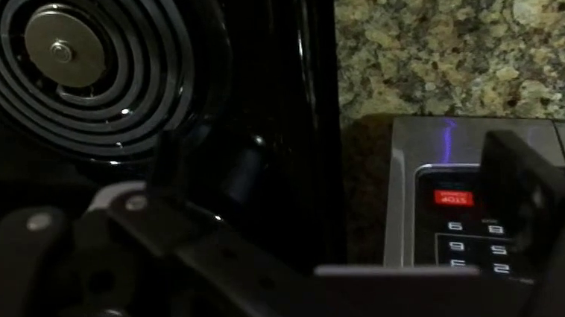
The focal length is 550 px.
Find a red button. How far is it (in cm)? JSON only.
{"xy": [457, 198], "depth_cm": 30.2}
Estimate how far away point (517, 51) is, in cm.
35.5
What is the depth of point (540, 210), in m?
0.130
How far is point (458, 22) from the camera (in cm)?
35.5
